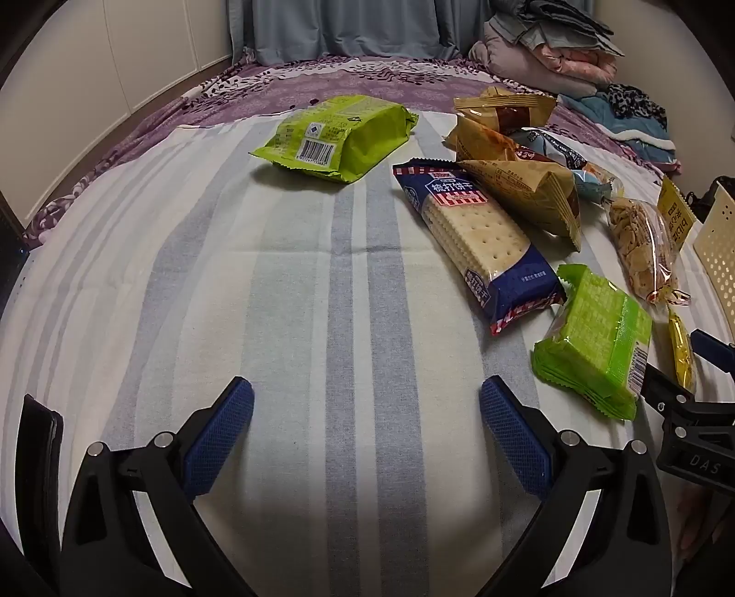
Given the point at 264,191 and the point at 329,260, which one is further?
the point at 264,191

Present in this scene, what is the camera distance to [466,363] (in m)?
0.11

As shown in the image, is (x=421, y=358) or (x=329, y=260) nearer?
(x=421, y=358)

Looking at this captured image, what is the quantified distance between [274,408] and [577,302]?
0.14m

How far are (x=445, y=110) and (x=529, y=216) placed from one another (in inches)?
20.05

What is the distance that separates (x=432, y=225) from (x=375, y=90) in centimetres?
63.7

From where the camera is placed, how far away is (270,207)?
0.17m

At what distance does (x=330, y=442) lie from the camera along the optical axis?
0.10 metres

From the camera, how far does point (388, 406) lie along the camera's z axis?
10.3 centimetres

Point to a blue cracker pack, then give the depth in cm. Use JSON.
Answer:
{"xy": [478, 239], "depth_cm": 12.6}

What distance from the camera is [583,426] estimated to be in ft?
0.29

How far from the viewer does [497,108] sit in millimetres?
150

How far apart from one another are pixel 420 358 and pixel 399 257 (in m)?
0.05

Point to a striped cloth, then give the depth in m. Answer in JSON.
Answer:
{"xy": [294, 285], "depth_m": 0.134}

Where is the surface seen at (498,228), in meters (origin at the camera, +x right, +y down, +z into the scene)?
(0.070, -0.038, 0.132)

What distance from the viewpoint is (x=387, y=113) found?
192 mm

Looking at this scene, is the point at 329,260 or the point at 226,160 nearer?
the point at 329,260

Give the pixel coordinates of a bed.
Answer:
[138, 152]

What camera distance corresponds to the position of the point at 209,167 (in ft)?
0.74

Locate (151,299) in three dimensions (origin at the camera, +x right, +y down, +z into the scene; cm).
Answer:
(-12.6, -0.1, 13.3)
